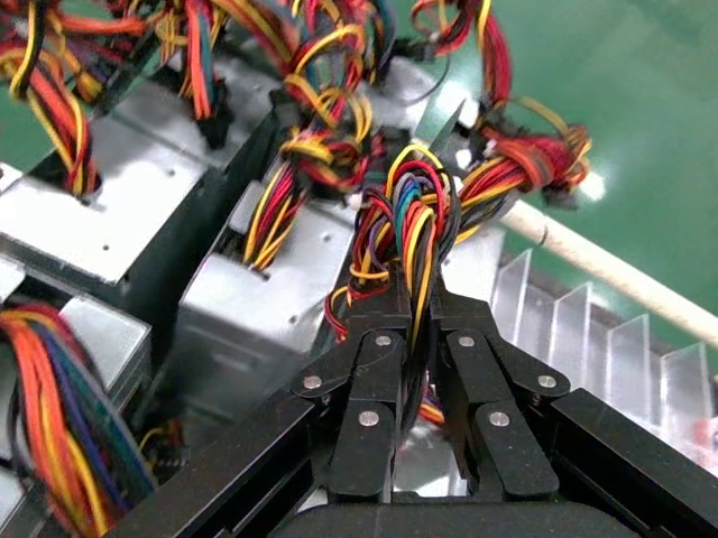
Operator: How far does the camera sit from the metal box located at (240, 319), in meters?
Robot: 0.215 m.
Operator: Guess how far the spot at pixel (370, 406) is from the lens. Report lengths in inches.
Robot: 3.6 in.
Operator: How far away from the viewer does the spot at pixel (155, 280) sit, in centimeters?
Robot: 24.1 cm.
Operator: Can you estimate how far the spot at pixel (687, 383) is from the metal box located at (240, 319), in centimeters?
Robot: 45.6 cm.
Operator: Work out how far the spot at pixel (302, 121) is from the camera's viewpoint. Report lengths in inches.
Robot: 8.6 in.
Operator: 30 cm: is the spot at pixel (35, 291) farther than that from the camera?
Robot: Nope.
